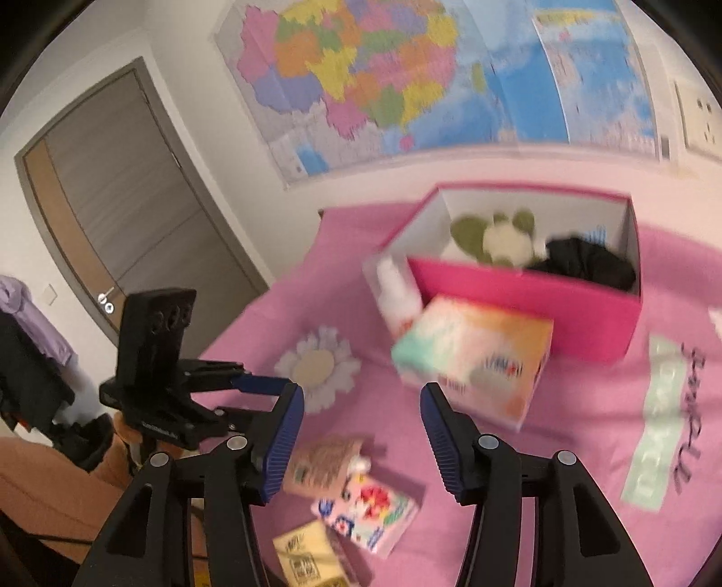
[INFO] the point at [196, 259] to the small packets near [370, 510] depth separation: 107.4 centimetres.
[INFO] the point at [302, 155] depth from viewpoint: 62.0 centimetres.
[INFO] the point at [223, 313] observed depth: 140.3 centimetres.
